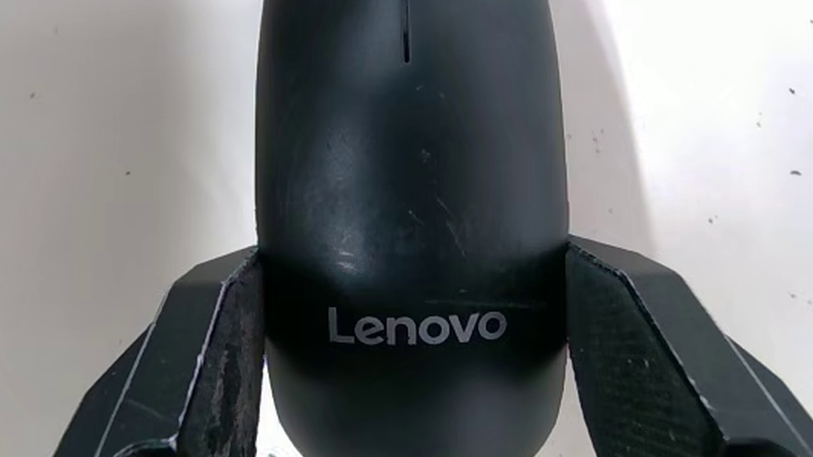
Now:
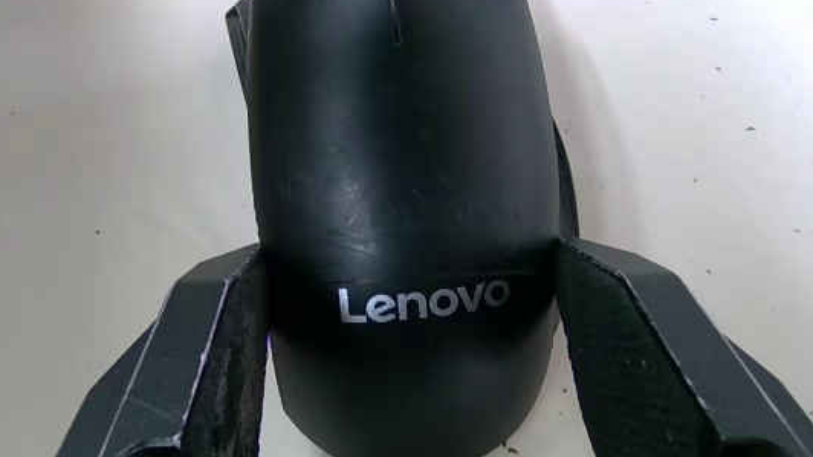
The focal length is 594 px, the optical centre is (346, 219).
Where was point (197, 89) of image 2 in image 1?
[220, 24]
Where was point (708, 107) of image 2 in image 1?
[755, 140]
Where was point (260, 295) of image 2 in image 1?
on the gripper
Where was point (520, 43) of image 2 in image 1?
[536, 88]
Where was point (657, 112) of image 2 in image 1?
[696, 136]
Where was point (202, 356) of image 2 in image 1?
on the gripper
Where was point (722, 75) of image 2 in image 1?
[789, 102]
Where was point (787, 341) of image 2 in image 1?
hidden
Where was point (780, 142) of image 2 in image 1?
out of view
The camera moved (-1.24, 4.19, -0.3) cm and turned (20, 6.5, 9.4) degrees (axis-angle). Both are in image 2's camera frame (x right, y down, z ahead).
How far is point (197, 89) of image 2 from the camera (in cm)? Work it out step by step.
Same point in image 1: (220, 24)
Lens distortion: small
With the camera's turn undone = (220, 24) rotated by (-20, -6.5, -9.4) degrees = (141, 263)
Parallax in y = 263 - 89 = 174 px
Pixels from centre = 263 - 219 = 44 px
Depth = (focal length * move down - pixels from centre * move ahead) / parallax = (594 * 4.19 - 44 * (-0.3)) / 174 = (2488.86 - (-13.2)) / 174 = 2502.06 / 174 = 14.4 cm
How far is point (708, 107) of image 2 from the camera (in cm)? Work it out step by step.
Same point in image 1: (755, 140)
Lens distortion: too large to triangulate
Depth by eye ≈ 13.8 cm
